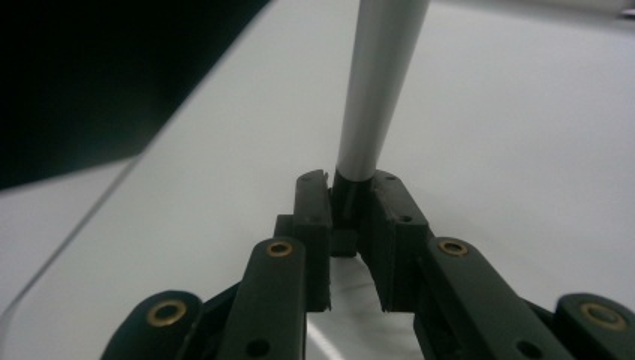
The estimated depth of the spot at pixel (406, 221) from the camera is seventy-eight millimetres.
Between the spot at pixel (346, 227) and the spot at pixel (256, 264), the object deeper in the scene is the spot at pixel (346, 227).
The z-distance from the camera to the spot at pixel (430, 293) is seventy-one millimetres.
Straight-line distance, the spot at pixel (406, 291) to the spot at pixel (406, 221): seventeen millimetres.
Measured point to point, the spot at pixel (318, 261) and the spot at pixel (346, 227) are twenty-seven millimetres apart.
From the look of it, the spot at pixel (318, 261) is seventy-seven millimetres from the camera.
The z-distance from the camera to the spot at pixel (406, 291) is seventy-seven millimetres.
The distance from the camera to the spot at pixel (376, 267) comes out to eighty-five millimetres.
